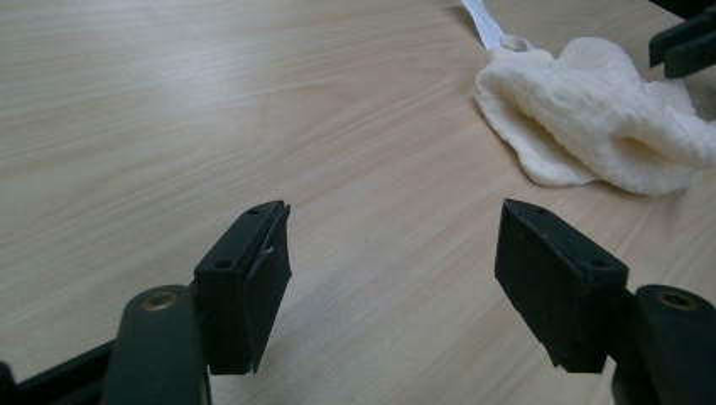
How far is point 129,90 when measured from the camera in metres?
0.182

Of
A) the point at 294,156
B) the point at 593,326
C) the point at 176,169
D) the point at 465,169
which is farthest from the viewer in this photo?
the point at 465,169

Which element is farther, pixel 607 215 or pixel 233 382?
pixel 607 215

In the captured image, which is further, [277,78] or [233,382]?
[277,78]

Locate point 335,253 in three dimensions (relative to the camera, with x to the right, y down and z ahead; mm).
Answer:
(-9, 22, 154)

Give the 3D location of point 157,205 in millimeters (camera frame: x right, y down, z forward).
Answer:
(-81, 1, 149)

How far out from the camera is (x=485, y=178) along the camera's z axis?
0.203m

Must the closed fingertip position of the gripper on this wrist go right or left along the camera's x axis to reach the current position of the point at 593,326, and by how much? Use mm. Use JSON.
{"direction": "right", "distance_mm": 34}

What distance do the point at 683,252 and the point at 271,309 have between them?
231mm

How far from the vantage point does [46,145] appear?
0.153 metres

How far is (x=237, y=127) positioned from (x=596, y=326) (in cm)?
16.8

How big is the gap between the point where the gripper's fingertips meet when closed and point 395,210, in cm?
6.3

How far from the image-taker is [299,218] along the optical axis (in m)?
0.161

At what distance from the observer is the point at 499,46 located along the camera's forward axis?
0.991 ft

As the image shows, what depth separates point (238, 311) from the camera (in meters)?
0.068

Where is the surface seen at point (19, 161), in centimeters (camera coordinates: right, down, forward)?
(-13.6, -1.6, 14.6)

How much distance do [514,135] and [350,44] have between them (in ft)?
0.414

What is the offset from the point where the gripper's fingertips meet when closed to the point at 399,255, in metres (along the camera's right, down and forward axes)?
(0.008, 0.017, 0.048)

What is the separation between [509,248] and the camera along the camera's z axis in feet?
0.304

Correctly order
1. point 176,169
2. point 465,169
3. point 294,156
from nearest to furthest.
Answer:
point 176,169 < point 294,156 < point 465,169

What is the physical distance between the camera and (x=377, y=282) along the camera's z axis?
15.0 centimetres

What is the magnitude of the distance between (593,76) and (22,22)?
1.040 ft

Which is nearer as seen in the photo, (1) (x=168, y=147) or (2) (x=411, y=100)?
(1) (x=168, y=147)

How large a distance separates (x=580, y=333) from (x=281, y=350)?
0.094 m

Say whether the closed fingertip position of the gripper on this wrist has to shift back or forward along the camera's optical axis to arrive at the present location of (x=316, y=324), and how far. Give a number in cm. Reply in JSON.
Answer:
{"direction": "forward", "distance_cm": 2.2}

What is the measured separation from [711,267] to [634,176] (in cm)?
6.1

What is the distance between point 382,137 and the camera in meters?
0.204
